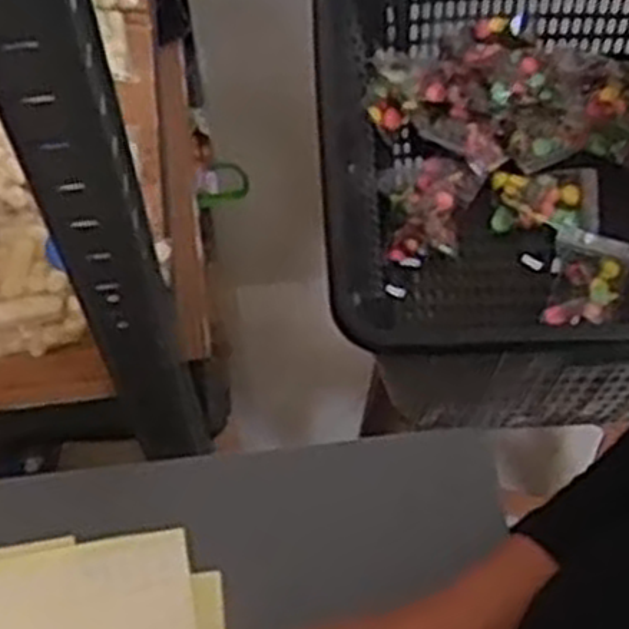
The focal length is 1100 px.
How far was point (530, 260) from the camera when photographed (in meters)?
1.05

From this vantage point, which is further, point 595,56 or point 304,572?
point 595,56

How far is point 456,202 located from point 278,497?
1.808 ft

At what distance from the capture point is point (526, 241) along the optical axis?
1052mm

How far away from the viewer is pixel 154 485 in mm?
578

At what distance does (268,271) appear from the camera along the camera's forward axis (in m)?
1.97

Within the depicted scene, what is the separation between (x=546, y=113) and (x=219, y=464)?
63.0cm

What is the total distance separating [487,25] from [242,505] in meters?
0.70

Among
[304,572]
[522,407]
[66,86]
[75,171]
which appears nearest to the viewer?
[66,86]

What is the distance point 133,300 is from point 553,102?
648 millimetres

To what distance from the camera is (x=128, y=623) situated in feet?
1.80

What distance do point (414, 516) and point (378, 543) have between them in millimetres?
23

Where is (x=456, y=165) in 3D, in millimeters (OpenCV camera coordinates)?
(140, -146, 1067)

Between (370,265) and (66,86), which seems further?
(370,265)

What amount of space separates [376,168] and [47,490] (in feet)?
1.97

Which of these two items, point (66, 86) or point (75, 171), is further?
point (75, 171)

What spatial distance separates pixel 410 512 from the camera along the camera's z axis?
56.3 cm

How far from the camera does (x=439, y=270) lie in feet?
3.43

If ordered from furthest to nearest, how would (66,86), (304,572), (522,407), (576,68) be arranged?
(576,68) > (522,407) > (304,572) > (66,86)

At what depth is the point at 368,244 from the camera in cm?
103.6

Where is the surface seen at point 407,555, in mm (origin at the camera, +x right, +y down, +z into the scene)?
(48, 122, 558)

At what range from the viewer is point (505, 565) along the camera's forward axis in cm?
45.9

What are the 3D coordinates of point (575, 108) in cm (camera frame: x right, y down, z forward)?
(25.9, -20.5, 107.4)
